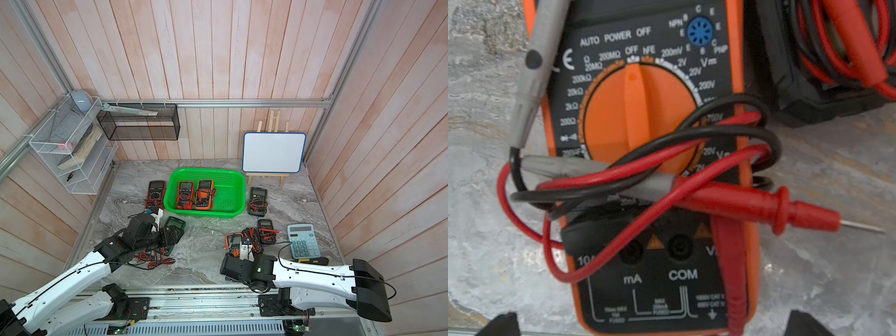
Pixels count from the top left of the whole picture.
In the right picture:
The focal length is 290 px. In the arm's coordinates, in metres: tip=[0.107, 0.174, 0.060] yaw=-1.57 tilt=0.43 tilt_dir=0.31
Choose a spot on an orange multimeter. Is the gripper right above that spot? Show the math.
Orange multimeter: pixel (638, 112)
Where the gripper would land: (662, 304)
Offset right in the image ≈ -0.008 m
Offset up in the image ≈ 0.067 m
Image right, in the arm's axes = (cos(yaw), sin(yaw)) = (cos(-1.57), sin(-1.57)) = (0.001, -1.000)
Image up, in the arm's axes = (-sin(yaw), cos(yaw)) = (1.000, 0.001)
Move = offset right × image right + offset up × image up = -0.008 × (0.001, -1.000) + 0.067 × (1.000, 0.001) = (0.067, 0.008) m
Target = tip + move = (0.107, 0.174) + (0.067, 0.008) = (0.174, 0.182) m
Length of the move = √(0.067² + 0.008²) = 0.067 m
Lined up (within 0.02 m)? 0.067 ≥ 0.02, so no
